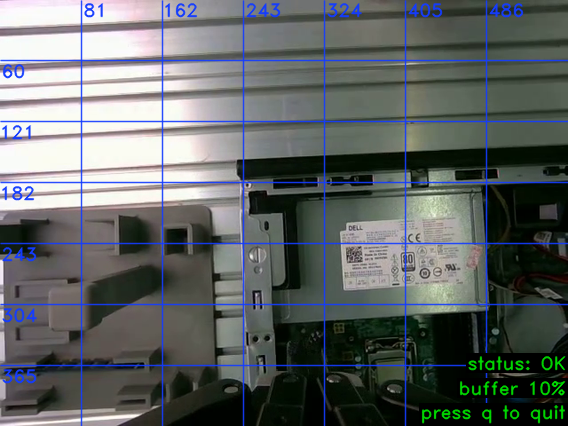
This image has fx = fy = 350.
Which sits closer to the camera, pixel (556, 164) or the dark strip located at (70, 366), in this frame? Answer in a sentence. That would be pixel (556, 164).
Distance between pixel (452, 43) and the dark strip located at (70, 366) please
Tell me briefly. ~53.0 cm
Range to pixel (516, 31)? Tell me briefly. About 38.9 cm from the camera.
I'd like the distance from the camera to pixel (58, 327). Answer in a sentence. The camera is 22.8 cm from pixel (58, 327).
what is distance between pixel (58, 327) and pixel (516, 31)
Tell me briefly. About 52.2 cm apart.
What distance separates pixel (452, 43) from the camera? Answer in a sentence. It's about 38.8 cm away.
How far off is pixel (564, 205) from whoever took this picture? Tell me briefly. 22.6 cm or so.
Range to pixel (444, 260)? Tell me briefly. Maybe 22.2 cm.
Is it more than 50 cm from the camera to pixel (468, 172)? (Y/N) N
